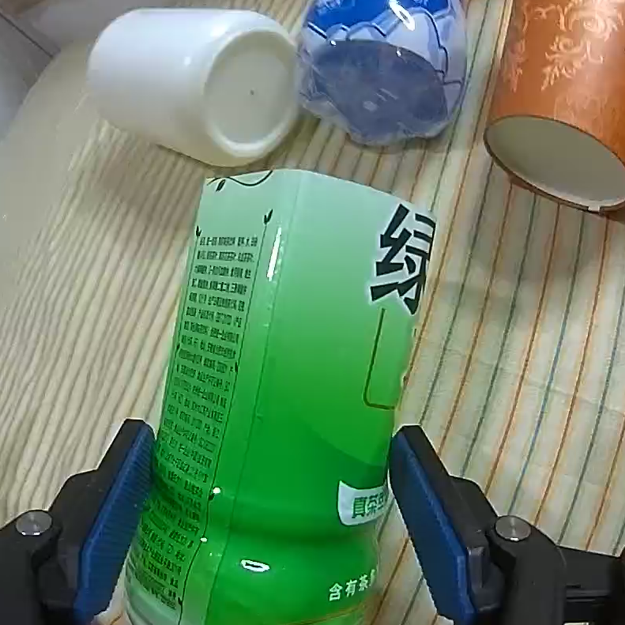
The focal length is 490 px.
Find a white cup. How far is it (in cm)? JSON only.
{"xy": [199, 83], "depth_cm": 17.3}
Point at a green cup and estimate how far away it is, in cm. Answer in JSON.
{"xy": [252, 564], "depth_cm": 9.1}
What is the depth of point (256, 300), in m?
0.10
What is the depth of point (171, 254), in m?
0.23
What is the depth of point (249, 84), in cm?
18.7
